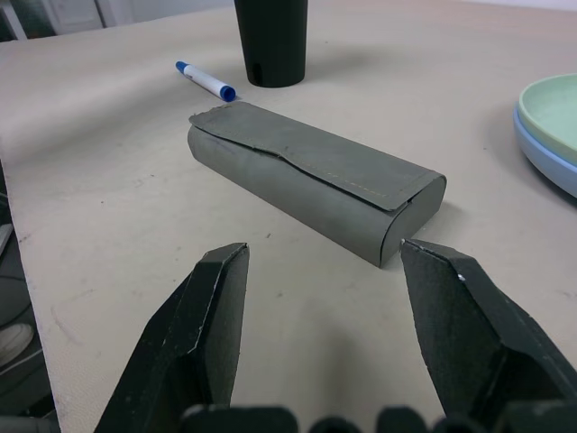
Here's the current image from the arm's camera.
What's the range from the camera to the spot at x=139, y=289? Answer: 15.6 cm or so.
The spot at x=394, y=379 or the spot at x=366, y=78, which one's closer? Answer: The nearer one is the spot at x=394, y=379.
I want to know how far the spot at x=301, y=394 is from the camera. Answer: Roughly 11.7 cm from the viewpoint.
hey which is further back, the spot at x=325, y=369 or the spot at x=86, y=197 Answer: The spot at x=86, y=197, by depth.
In this picture, how far from the camera is the spot at x=41, y=219? Answer: Somewhere near 20.0 cm.
dist the spot at x=86, y=197 to the spot at x=394, y=379? Answer: Best guess: 19.8 cm.
